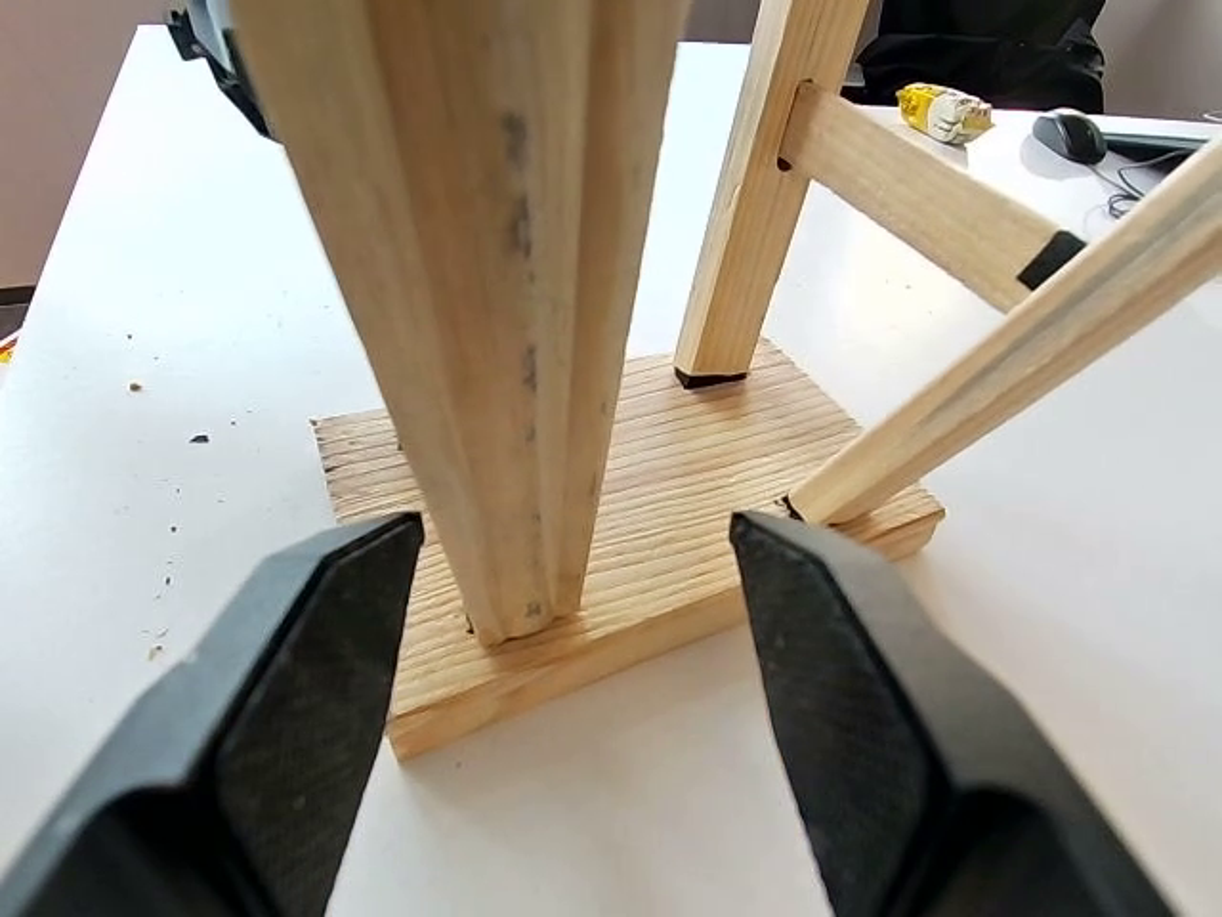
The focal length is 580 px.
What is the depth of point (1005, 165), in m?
0.613
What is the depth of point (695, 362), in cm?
26.3
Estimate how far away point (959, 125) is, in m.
0.633
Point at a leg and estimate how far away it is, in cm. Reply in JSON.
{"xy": [804, 37], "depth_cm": 19.0}
